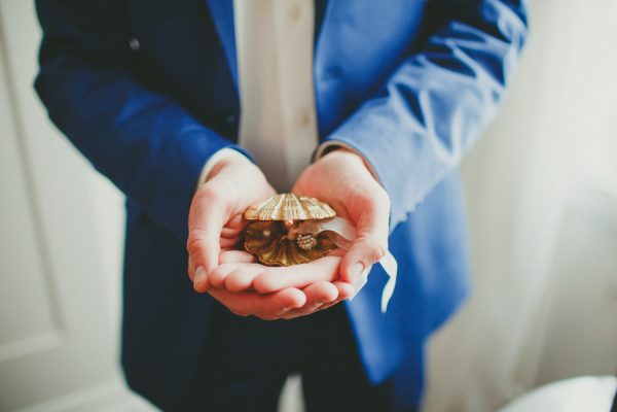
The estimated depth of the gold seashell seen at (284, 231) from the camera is 49.2 centimetres.
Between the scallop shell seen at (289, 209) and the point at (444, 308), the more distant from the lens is the point at (444, 308).
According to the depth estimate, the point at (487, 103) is 55.7 centimetres from the camera.
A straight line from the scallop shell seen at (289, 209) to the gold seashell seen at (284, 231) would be 2.5 centimetres long.
